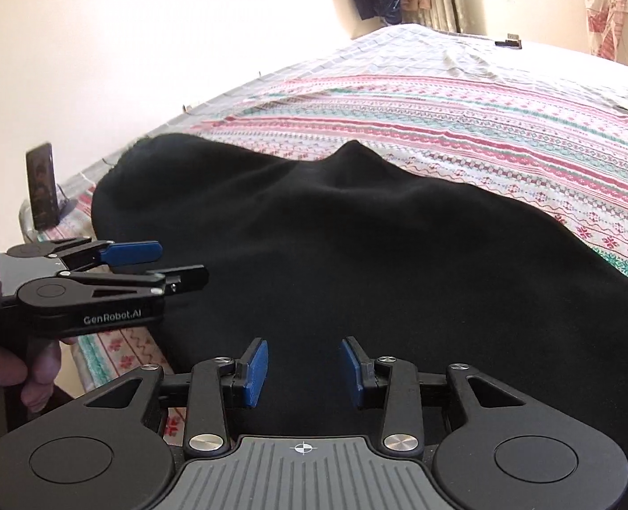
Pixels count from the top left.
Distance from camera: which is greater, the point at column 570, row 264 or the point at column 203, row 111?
The point at column 203, row 111 is farther.
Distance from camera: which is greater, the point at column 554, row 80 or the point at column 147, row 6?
The point at column 147, row 6 is farther.
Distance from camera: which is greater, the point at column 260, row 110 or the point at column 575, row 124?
The point at column 260, row 110 is farther.
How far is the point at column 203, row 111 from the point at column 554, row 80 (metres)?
Just about 0.918 m.
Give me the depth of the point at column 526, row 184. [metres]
Depth: 0.278 m.
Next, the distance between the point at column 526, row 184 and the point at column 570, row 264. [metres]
Around 0.143 m.
